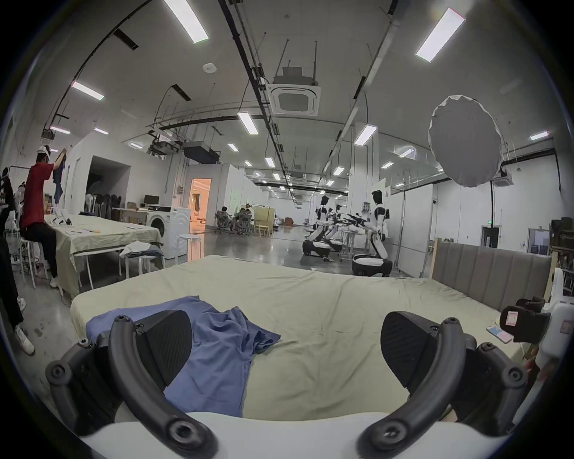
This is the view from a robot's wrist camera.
<question>Which one is more distant from the lens: the surface at [271, 291] or the surface at [140, 217]? Answer in a sentence.</question>
<answer>Comparing the surface at [140, 217] and the surface at [271, 291], the more distant object is the surface at [140, 217].</answer>
<question>is the surface at [146, 217] closer than 1 m to the camera
Write 1 for yes and 0 for no.</question>
<answer>0</answer>
<question>how far away is the surface at [138, 220] from the camera in this shot
Answer in a sentence.</question>
<answer>Along the camera's viewing axis, the surface at [138, 220] is 2.25 m out.</answer>
<question>Which is nearer in depth, the surface at [224, 348] or the surface at [388, 255]? Answer in a sentence.</question>
<answer>Of the two, the surface at [224, 348] and the surface at [388, 255], the one nearest the camera is the surface at [224, 348].</answer>
<question>Checking: how far is the surface at [164, 139] from my camera right now? Answer in a sentence.</question>
<answer>The depth at the surface at [164, 139] is 5.32 m.</answer>
